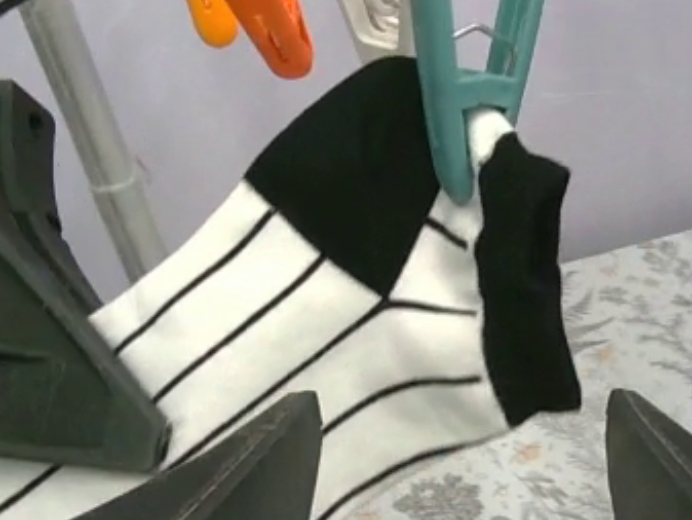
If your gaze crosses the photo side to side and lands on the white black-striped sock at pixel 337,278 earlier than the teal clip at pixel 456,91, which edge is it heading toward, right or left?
Right
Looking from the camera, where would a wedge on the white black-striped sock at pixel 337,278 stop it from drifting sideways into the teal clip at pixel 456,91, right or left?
Right
